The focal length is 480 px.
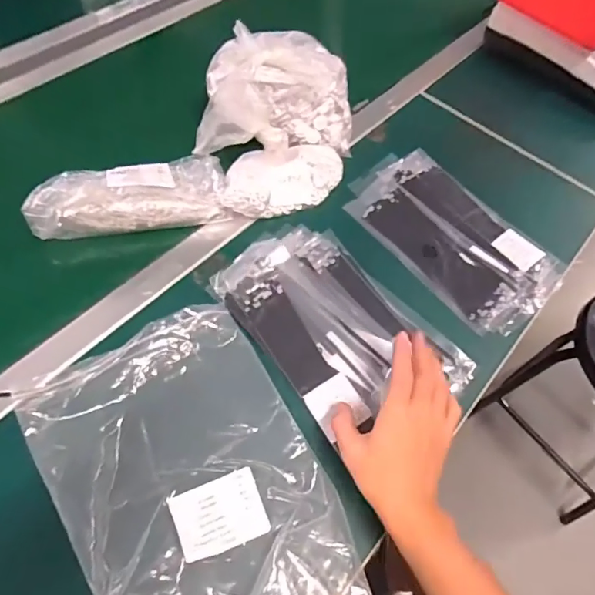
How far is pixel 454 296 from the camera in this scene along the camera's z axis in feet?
1.908

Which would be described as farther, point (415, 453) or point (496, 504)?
point (496, 504)

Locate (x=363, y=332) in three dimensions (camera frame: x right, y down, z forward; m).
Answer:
(0.073, 0.039, 0.526)

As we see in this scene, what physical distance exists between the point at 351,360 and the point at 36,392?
316mm

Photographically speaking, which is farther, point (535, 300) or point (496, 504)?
point (496, 504)

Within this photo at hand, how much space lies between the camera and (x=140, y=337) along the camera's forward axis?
50.0 centimetres

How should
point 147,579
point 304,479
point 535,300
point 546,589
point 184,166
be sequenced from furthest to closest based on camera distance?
1. point 546,589
2. point 184,166
3. point 535,300
4. point 304,479
5. point 147,579

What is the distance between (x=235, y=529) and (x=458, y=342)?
12.12 inches

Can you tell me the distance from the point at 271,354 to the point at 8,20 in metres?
1.199

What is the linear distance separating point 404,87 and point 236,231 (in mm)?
418

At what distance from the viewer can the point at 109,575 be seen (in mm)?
393

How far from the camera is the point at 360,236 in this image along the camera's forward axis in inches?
24.58

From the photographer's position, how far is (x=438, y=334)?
541 mm

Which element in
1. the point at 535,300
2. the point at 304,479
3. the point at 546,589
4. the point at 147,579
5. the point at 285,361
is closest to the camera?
the point at 147,579

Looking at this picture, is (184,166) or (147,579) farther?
(184,166)

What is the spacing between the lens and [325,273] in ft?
1.853

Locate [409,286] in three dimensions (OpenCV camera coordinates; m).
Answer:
(0.138, -0.014, 0.586)

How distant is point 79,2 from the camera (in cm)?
129.5

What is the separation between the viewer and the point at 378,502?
1.348 ft

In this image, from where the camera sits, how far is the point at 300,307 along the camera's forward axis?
54.3 centimetres

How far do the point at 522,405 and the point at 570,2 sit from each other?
97.8 centimetres

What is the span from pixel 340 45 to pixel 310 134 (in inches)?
29.75

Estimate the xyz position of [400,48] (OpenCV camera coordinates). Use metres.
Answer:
(0.297, -0.718, 1.379)
